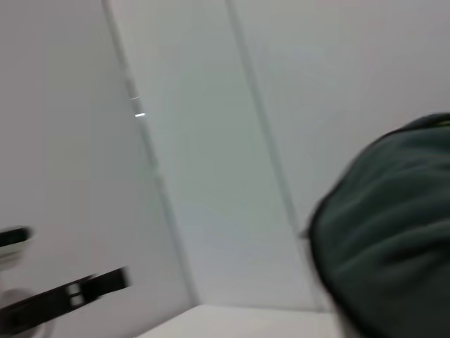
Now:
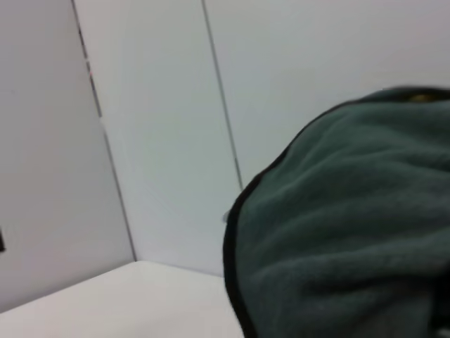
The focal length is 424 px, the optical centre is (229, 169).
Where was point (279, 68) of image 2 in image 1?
[321, 112]
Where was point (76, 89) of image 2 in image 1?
[137, 151]
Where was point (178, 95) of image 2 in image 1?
[230, 146]
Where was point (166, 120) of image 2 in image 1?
[221, 168]
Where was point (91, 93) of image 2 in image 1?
[150, 153]
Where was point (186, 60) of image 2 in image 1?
[236, 116]
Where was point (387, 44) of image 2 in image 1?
[413, 83]
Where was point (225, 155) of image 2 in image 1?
[279, 193]
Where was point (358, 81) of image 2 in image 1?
[393, 115]
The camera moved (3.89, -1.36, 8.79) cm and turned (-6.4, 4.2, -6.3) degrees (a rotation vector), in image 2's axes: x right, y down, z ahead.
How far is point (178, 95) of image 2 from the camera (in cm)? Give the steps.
Same point in image 1: (230, 146)
Lens distortion: small
Corrected for the turn = (230, 146) rotated by (6.4, -4.2, 6.3) degrees = (204, 97)
Disparity in x = 204 - 178 = 26 px
Pixels from centre = 204 - 229 = -25 px
Depth = (focal length · move right - pixels from centre · move ahead) / disparity = (424 · 3.89 - (-25) · 8.79) / 26 = (1649.36 - (-219.75)) / 26 = 1869.11 / 26 = 71.9 cm
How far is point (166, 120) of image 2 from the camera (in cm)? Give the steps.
Same point in image 1: (221, 168)
Lens distortion: small
Corrected for the turn = (221, 168) rotated by (6.4, -4.2, 6.3) degrees = (192, 118)
Disparity in x = 192 - 166 = 26 px
Pixels from centre = 192 - 229 = -37 px
Depth = (focal length · move right - pixels from centre · move ahead) / disparity = (424 · 3.89 - (-37) · 8.79) / 26 = (1649.36 - (-325.23)) / 26 = 1974.59 / 26 = 75.9 cm
